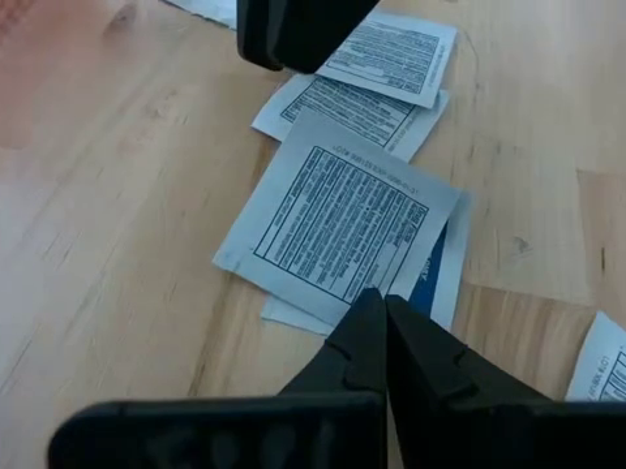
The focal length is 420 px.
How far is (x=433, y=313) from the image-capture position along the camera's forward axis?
109 mm

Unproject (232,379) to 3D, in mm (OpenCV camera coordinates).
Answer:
(-19, 35, 103)

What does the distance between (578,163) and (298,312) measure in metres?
0.10

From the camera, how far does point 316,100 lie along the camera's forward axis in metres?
0.14

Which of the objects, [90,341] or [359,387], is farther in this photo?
[90,341]

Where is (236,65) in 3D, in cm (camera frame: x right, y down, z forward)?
(-2.7, -6.0, 15.3)

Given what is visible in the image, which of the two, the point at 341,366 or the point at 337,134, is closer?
the point at 341,366

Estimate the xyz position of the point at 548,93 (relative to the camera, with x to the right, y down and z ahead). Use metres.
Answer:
(0.086, -0.052, 0.147)

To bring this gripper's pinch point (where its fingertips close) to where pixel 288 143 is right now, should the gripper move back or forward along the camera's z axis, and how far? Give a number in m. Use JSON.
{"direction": "forward", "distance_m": 0.027}

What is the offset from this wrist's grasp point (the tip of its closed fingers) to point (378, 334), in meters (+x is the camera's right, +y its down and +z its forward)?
(-0.007, -0.001, -0.028)

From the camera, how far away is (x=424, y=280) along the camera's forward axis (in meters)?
0.11

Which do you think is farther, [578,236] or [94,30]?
[94,30]

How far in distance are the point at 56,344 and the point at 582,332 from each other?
134mm

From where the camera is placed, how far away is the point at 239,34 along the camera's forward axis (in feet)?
0.34

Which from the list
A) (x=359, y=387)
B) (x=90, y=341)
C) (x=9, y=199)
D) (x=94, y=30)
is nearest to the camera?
(x=359, y=387)

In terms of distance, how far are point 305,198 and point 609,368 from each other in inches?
3.66

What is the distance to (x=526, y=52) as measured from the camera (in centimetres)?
15.7

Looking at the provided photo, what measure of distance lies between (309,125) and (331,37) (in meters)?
0.05

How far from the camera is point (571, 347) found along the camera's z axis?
0.342ft

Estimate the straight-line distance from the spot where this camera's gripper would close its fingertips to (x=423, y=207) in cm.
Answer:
3.5

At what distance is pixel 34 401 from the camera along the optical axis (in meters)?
0.10

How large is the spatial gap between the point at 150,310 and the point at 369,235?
61 mm

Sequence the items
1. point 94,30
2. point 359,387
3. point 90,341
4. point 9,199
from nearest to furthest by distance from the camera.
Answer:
point 359,387, point 90,341, point 9,199, point 94,30

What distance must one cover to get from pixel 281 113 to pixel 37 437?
4.25 inches

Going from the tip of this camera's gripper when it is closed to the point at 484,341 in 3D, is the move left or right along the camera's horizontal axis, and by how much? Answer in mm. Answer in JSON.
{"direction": "right", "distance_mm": 25}

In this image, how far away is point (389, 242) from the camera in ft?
0.39

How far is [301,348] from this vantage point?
4.16 inches
